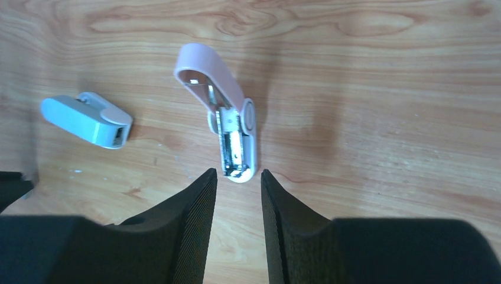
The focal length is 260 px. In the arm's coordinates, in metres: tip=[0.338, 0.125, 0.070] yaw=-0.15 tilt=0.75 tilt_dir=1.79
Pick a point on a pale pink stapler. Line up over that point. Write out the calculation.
Pale pink stapler: pixel (202, 73)
Spot straight below the gripper: (263, 153)
Offset right in the picture: about -0.014 m
Offset up in the picture: about 0.057 m
Picture right, in the arm's axes = (cos(yaw), sin(yaw)) = (cos(-0.15), sin(-0.15)) = (0.989, -0.149)
Picture up, in the arm's axes = (-sin(yaw), cos(yaw)) = (0.149, 0.989)
Move = offset right * picture right + offset up * picture up = -0.014 * (0.989, -0.149) + 0.057 * (0.149, 0.989) = (-0.005, 0.058) m
Target = tip + move = (0.338, 0.125) + (-0.005, 0.058) = (0.333, 0.183) m
Distance to move = sqrt((-0.005)^2 + 0.058^2) = 0.058 m
Already lined up (within 0.02 m)? 0.058 >= 0.02, so no
